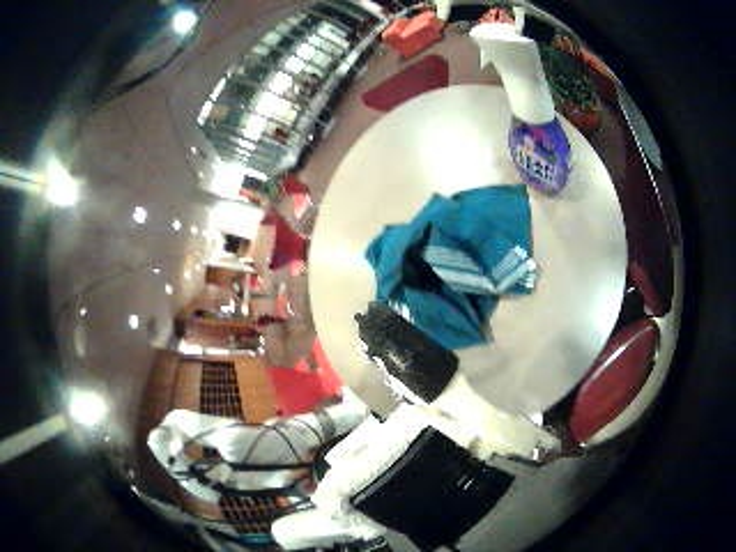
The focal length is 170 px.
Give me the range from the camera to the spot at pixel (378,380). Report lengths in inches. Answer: I'd say 15.0in.
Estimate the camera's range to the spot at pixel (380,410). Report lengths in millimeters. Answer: Maybe 355mm.
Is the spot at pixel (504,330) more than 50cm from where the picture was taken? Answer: nope
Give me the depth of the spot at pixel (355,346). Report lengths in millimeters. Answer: The spot at pixel (355,346) sits about 464mm away.
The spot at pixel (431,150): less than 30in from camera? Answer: yep
